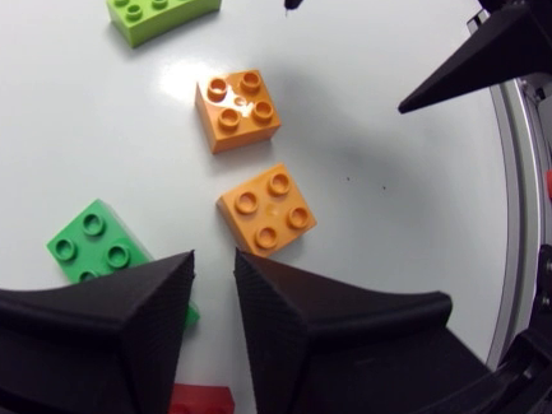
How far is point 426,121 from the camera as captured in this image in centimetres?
18.6

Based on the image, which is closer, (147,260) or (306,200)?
(147,260)

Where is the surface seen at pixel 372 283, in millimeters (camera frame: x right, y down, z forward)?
(56, 43, 154)

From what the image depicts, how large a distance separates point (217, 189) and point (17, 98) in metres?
0.128

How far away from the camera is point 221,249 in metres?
0.130

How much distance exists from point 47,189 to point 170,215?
0.064m

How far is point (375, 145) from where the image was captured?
0.166 m

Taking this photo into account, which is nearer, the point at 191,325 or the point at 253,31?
the point at 191,325

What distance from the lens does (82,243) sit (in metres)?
0.094

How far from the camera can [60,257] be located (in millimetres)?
87

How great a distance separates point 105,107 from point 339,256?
14.3 centimetres

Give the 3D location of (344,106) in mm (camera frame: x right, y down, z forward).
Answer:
(43, -58, 163)

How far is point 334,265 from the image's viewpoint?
147mm

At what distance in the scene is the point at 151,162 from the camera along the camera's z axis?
0.125m

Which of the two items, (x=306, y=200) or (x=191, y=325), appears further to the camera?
(x=306, y=200)

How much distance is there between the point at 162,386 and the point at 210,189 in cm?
8.9

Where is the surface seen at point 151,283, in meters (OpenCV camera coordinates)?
(-0.033, 0.022, 0.073)

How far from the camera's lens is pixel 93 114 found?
4.67 inches

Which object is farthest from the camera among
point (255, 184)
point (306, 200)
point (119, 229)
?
point (306, 200)

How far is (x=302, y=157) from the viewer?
149mm

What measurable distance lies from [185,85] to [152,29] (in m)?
0.040

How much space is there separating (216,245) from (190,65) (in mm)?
96

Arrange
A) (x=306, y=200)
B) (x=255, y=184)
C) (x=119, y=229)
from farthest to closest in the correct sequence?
1. (x=306, y=200)
2. (x=255, y=184)
3. (x=119, y=229)
